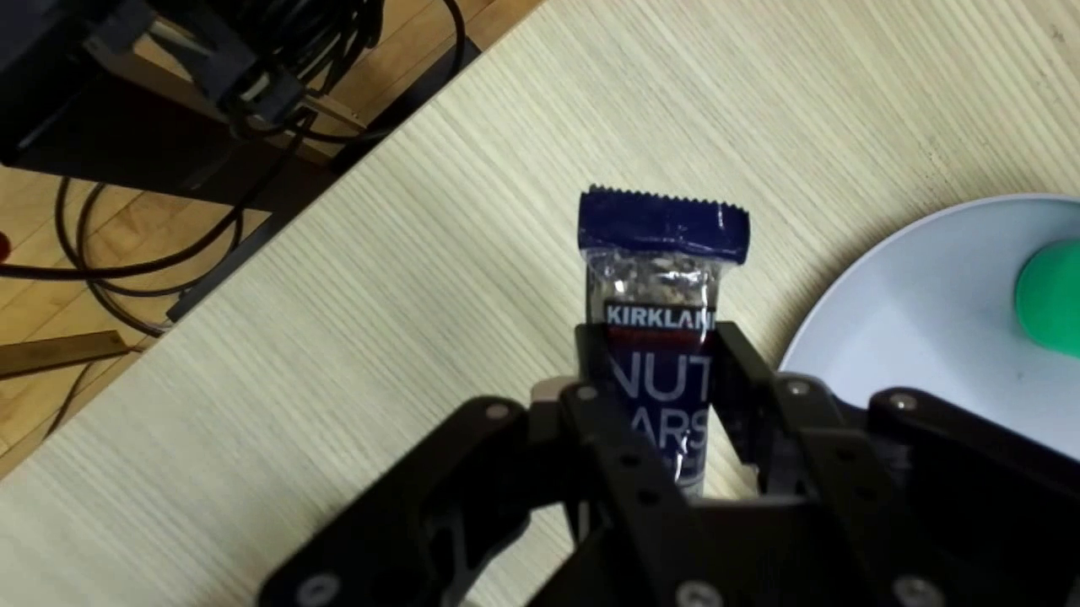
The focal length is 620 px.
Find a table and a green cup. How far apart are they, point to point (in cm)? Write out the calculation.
Table: pixel (440, 270), depth ≈ 29.9 cm
Green cup: pixel (1055, 298), depth ≈ 29.3 cm
Gap in the image plane ≈ 29.2 cm
Depth gap = 29.9 - 29.3 = 0.6 cm
Distance = sqrt(gap in the image plane^2 + depth gap^2) = sqrt(29.2^2 + 0.6^2) = 29.2 cm
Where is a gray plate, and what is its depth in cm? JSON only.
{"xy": [920, 330], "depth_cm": 31.5}
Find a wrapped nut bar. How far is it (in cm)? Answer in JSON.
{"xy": [660, 362], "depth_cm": 15.2}
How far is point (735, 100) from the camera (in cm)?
30.5
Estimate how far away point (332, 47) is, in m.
0.367
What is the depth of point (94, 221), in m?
1.031
